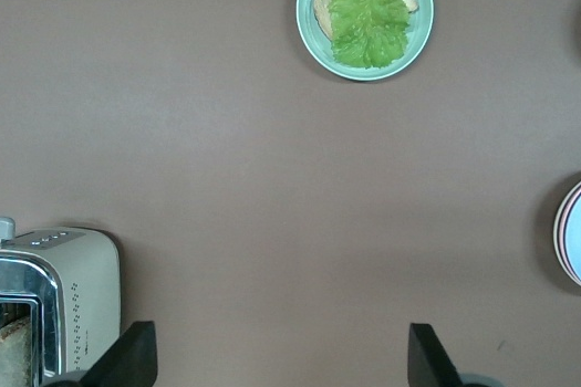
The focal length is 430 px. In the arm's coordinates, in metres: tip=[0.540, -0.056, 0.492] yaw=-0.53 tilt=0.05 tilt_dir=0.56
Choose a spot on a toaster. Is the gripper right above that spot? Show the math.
Toaster: pixel (53, 276)
Spot straight below the gripper: (295, 214)
Error right in the image ~ -0.273 m
Error up in the image ~ -0.047 m
Image right, in the arm's axes = (cos(yaw), sin(yaw)) = (cos(-0.53), sin(-0.53)) = (0.863, -0.506)
Image up, in the arm's axes = (-sin(yaw), cos(yaw)) = (0.506, 0.863)
Move = error right * image right + error up * image up = -0.273 * (0.863, -0.506) + (-0.047) * (0.506, 0.863) = (-0.259, 0.098) m
New position = tip + move = (0.540, -0.056) + (-0.259, 0.098) = (0.281, 0.042) m
Length of the move = sqrt((-0.259)**2 + 0.098**2) = 0.277 m
Lined up (within 0.02 m)? 0.277 >= 0.02, so no
